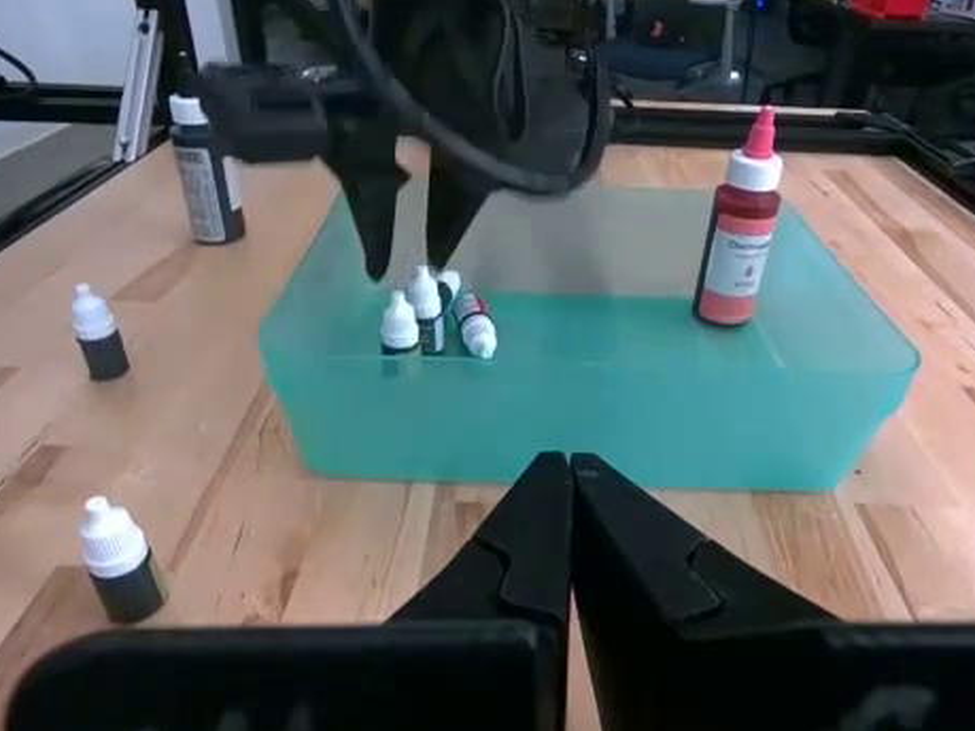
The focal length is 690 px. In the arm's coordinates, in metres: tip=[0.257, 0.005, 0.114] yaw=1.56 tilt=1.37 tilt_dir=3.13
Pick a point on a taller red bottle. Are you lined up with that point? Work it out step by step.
Taller red bottle: at (740, 219)
Going straight down, the gripper lands: below the image
Gap right in the image ≈ 0.113 m
Gap up in the image ≈ 0.266 m
Image right, in the arm's axes = (cos(yaw), sin(yaw)) = (cos(1.56), sin(1.56)) = (0.011, 1.000)
Image up, in the arm's axes = (-sin(yaw), cos(yaw)) = (-1.000, 0.011)
Move = gap right * image right + gap up * image up = 0.113 * (0.011, 1.000) + 0.266 * (-1.000, 0.011) = (-0.265, 0.116) m
New position = tip + move = (0.257, 0.005) + (-0.265, 0.116) = (-0.008, 0.121) m
Distance to move = sqrt((-0.265)^2 + 0.116^2) = 0.289 m
Lined up (within 0.02 m)? 0.289 >= 0.02, so no
